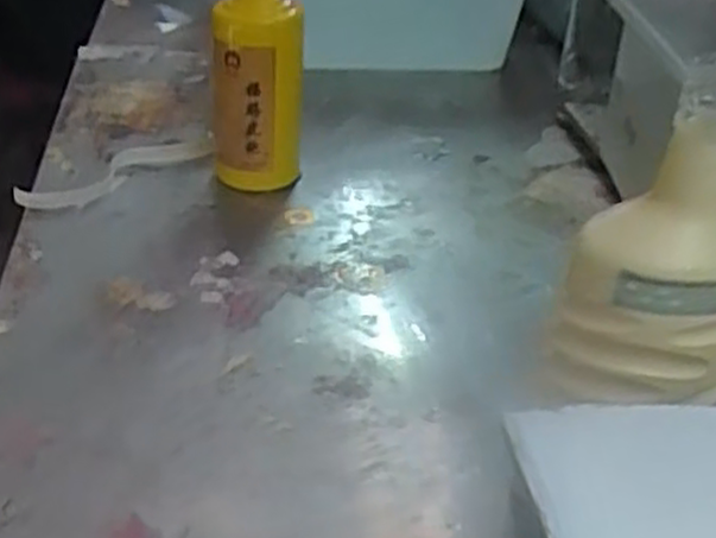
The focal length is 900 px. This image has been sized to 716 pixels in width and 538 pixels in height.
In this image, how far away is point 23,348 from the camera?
608 mm

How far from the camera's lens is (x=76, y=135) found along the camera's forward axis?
2.703 feet

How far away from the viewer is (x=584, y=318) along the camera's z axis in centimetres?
46.2

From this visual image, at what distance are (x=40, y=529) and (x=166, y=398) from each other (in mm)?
122

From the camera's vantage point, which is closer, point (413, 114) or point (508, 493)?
point (508, 493)

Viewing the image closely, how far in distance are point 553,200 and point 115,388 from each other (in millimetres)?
469

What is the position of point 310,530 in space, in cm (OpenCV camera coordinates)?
(-2.7, 14.7, 50.4)

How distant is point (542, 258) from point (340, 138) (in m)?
0.266

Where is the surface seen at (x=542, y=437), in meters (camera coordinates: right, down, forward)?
(0.080, 0.075, 0.411)

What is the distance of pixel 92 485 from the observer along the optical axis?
0.511 meters

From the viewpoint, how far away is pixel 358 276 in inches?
28.82

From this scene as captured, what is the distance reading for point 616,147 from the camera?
869 millimetres

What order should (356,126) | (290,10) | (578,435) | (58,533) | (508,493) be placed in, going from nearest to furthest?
(578,435) → (58,533) → (508,493) → (290,10) → (356,126)

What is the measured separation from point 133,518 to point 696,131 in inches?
13.84

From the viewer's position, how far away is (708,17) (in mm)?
749

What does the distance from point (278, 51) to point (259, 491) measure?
38.0 centimetres

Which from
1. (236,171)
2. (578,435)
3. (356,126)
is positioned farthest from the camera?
(356,126)

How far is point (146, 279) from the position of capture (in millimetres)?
691

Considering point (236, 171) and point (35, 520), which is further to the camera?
point (236, 171)

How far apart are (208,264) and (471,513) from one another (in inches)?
11.70

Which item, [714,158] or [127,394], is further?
[127,394]

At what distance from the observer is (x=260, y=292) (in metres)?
0.694

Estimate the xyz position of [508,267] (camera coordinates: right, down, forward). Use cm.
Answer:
(12.1, 0.0, 76.2)
